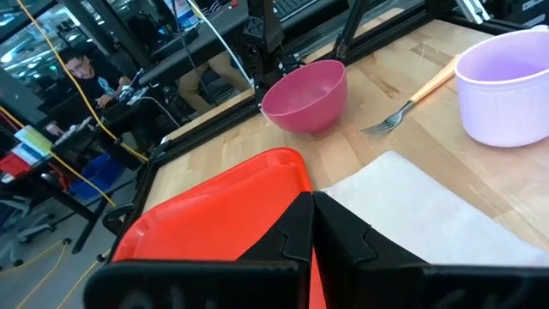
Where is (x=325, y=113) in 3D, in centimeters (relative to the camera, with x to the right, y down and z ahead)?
(7.4, -6.7, 42.5)

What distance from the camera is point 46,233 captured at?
3.142 meters

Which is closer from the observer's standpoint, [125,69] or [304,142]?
[304,142]

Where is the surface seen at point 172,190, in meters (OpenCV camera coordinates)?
(-0.219, 0.069, 0.582)

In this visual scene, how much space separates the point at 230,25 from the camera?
2.777 ft

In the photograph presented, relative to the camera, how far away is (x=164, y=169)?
67.7cm

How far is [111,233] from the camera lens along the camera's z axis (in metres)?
2.430

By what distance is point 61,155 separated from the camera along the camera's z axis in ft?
6.481

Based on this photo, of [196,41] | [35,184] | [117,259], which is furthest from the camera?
[35,184]

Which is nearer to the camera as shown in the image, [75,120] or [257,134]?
[257,134]

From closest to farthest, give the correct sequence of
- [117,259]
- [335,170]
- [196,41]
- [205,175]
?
[335,170] < [117,259] < [205,175] < [196,41]

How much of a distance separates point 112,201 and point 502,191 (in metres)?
3.268

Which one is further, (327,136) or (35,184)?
(35,184)

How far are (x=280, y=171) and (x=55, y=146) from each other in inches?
84.91

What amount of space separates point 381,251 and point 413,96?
0.414 meters

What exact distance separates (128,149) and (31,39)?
195.1 centimetres

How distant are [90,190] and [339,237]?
11.989ft

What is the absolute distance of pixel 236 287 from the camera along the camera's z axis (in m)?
0.036

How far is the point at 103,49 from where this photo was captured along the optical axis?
2924mm

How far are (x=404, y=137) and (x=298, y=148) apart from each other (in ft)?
0.555

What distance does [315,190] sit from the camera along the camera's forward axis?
383 millimetres

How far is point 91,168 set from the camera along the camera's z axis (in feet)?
10.309

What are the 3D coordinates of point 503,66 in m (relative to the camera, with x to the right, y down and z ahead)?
(0.245, -0.098, 0.296)
